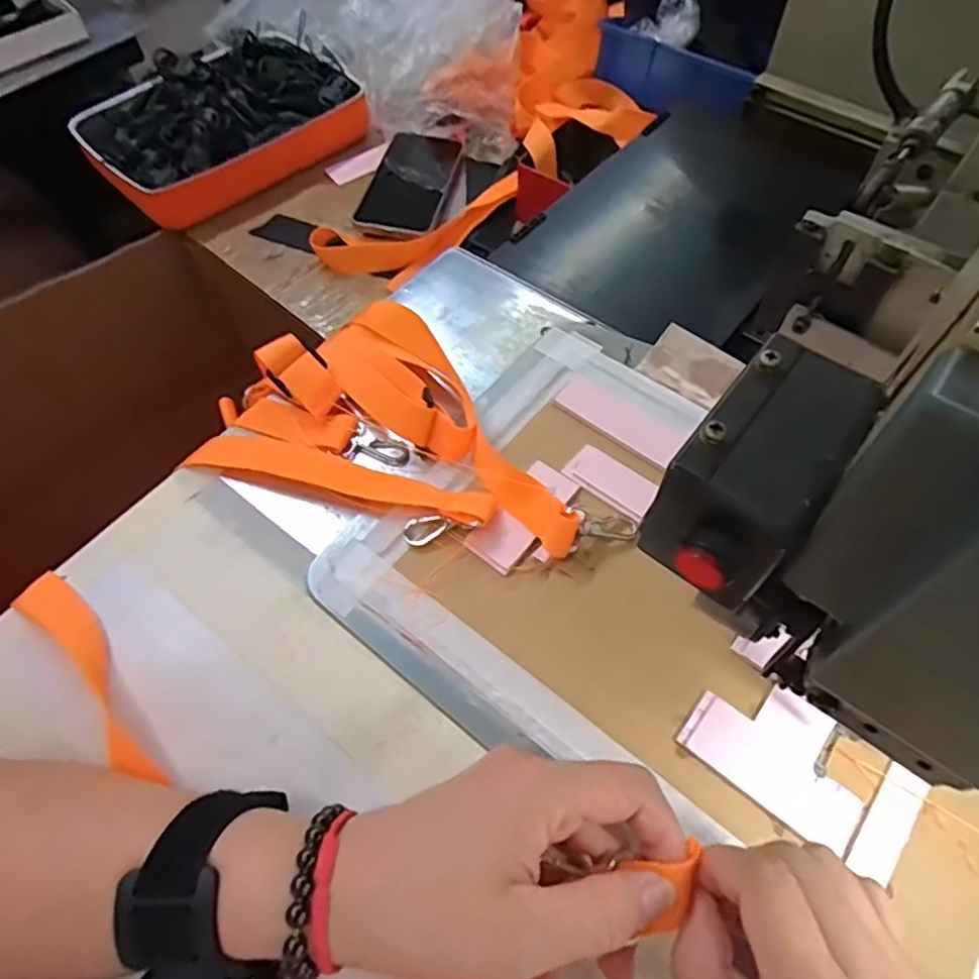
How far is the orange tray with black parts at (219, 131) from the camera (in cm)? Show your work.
Endpoints: (103, 178), (335, 60)
Physical span ≈ 27.3 cm
Span in the image = sqrt((335 - 103)^2 + (178 - 60)^2) = 260 px
Focal length ≈ 660 px
Depth = focal length * physical span / span in the image = 660 * 27.3 / 260 = 69.3 cm
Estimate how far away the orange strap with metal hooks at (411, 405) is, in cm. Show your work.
Endpoints: (206, 443), (581, 535)
Physical span ≈ 23.1 cm
Span in the image = sqrt((581 - 206)^2 + (535 - 443)^2) = 386 px
Depth = focal length * physical span / span in the image = 660 * 23.1 / 386 = 39.5 cm
